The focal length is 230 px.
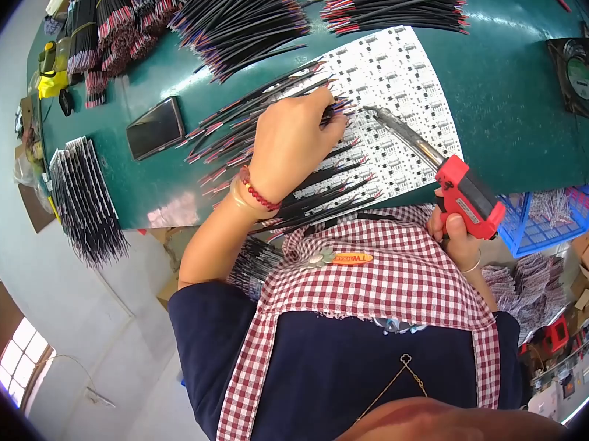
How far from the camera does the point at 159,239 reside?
823 millimetres

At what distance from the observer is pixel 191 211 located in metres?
0.391

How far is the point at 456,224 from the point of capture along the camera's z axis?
189 mm

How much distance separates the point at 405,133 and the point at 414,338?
0.642 feet

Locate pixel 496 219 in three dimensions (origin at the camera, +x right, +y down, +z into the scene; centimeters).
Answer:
(18.2, 0.3, 14.3)

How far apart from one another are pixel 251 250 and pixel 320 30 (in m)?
1.159

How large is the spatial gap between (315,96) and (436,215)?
0.646 ft

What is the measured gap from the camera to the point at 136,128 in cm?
110.9

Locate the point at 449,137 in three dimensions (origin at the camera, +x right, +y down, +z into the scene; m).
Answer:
(0.192, -0.101, 0.219)

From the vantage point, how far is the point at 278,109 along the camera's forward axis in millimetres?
192

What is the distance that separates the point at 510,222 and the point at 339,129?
2.881ft

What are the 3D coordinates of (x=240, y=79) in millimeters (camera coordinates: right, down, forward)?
(-73, -185, 251)

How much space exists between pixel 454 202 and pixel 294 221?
21.6 cm

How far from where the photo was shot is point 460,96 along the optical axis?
0.189m

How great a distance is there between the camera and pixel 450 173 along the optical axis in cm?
16.6

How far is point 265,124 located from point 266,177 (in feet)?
0.177

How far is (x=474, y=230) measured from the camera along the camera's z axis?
0.583 ft

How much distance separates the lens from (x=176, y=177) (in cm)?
35.9
